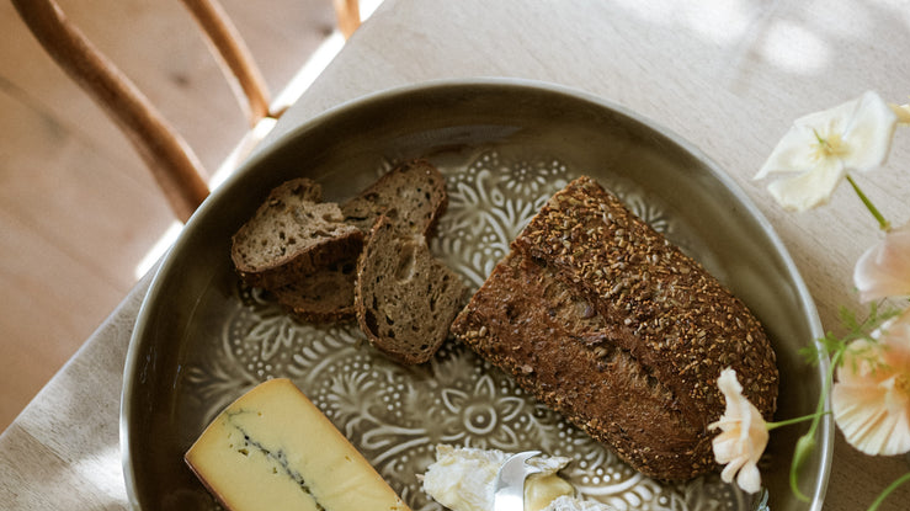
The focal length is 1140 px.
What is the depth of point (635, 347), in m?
0.85
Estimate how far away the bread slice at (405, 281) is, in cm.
86.2
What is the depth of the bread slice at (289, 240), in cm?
87.8
